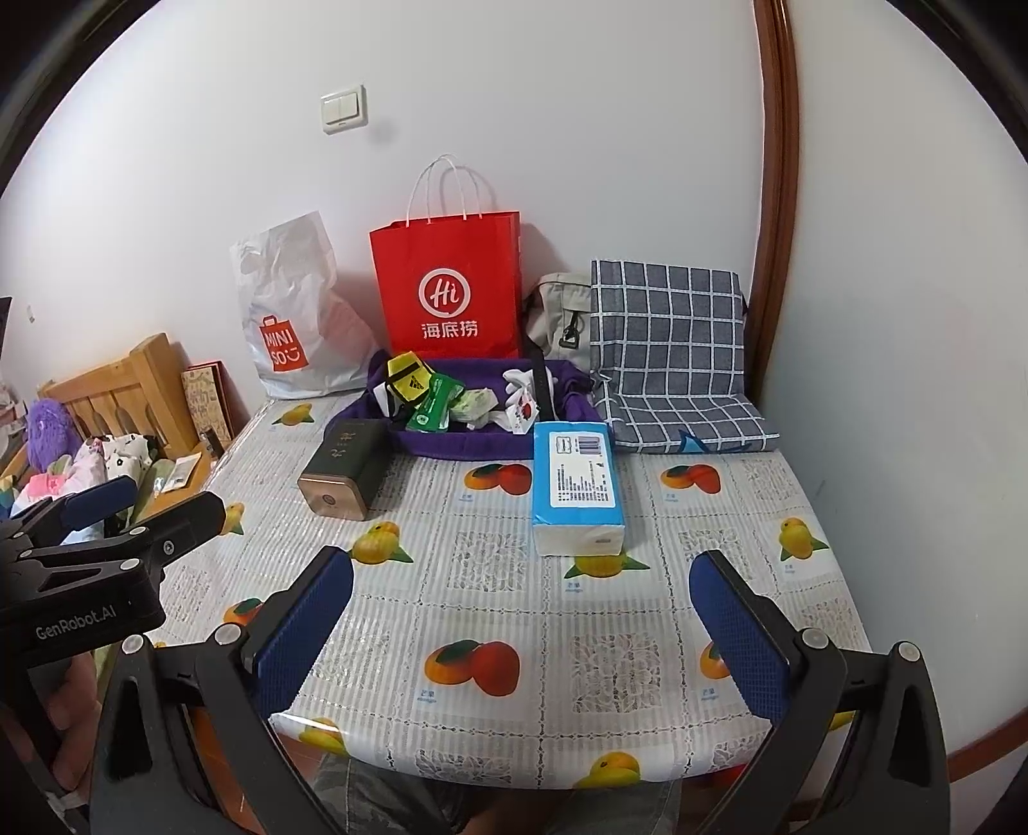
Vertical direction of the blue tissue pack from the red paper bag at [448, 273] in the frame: down
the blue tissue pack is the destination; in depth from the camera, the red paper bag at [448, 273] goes closer
